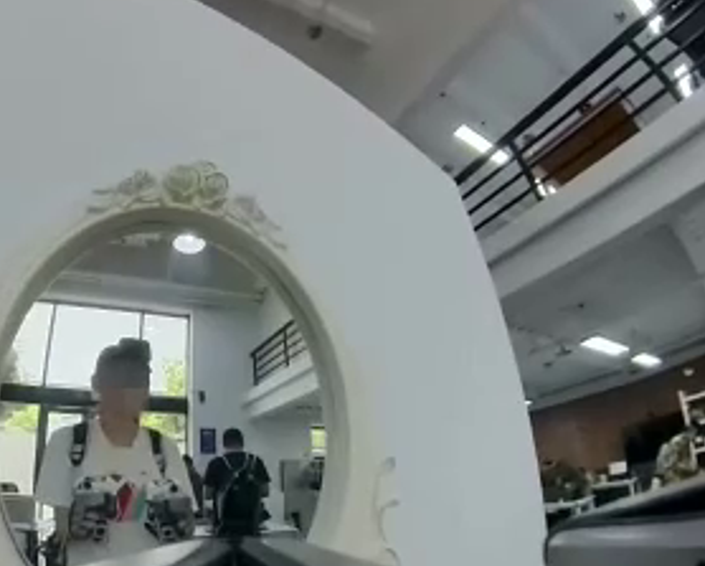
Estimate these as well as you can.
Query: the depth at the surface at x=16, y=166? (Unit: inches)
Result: 16.2 in.
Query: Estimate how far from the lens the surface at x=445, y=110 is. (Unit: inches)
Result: 207.1 in.
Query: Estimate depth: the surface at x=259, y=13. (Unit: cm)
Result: 395.2 cm.
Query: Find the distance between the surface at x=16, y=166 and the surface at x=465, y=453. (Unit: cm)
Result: 90.0 cm.
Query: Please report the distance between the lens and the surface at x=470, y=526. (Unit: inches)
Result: 24.2 in.
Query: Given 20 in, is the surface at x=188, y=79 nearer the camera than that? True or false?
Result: False.
